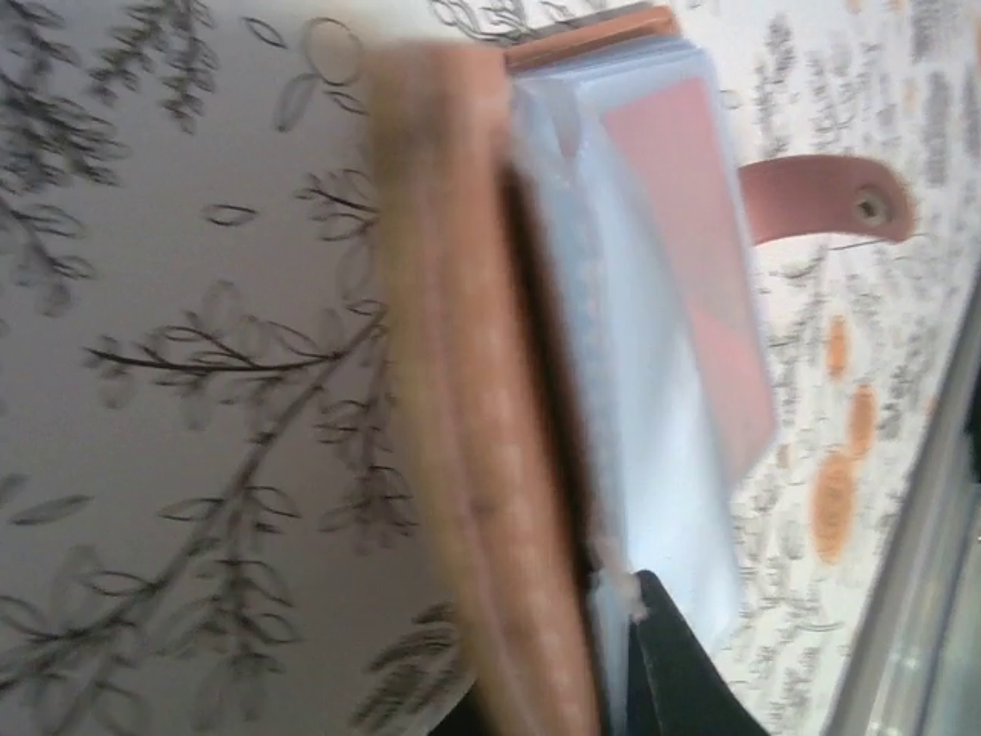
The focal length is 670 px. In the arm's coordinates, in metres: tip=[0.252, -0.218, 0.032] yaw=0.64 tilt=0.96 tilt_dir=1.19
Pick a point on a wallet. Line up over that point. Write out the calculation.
Wallet: pixel (574, 218)
Spot straight below the gripper: (481, 572)
Offset right in the image ≈ -0.002 m
Offset up in the image ≈ 0.055 m
Image right, in the arm's axes = (cos(yaw), sin(yaw)) = (cos(0.64), sin(0.64)) = (0.802, 0.597)
Image up, in the arm's axes = (-sin(yaw), cos(yaw)) = (-0.597, 0.802)
Move = offset right * image right + offset up * image up = -0.002 * (0.802, 0.597) + 0.055 * (-0.597, 0.802) = (-0.034, 0.043) m
New position = tip + move = (0.252, -0.218) + (-0.034, 0.043) = (0.218, -0.175) m
Length of the move = sqrt((-0.034)^2 + 0.043^2) = 0.055 m
Already lined up (within 0.02 m)? 0.055 >= 0.02, so no
